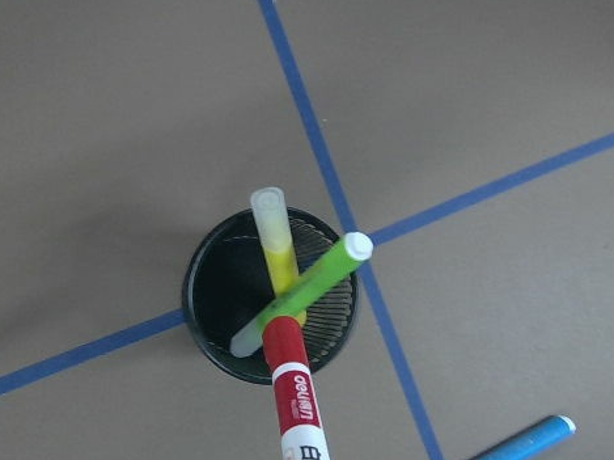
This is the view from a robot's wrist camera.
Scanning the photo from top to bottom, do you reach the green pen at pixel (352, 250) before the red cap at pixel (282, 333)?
yes

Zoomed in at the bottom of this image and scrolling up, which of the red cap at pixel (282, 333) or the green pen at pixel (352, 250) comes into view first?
the red cap

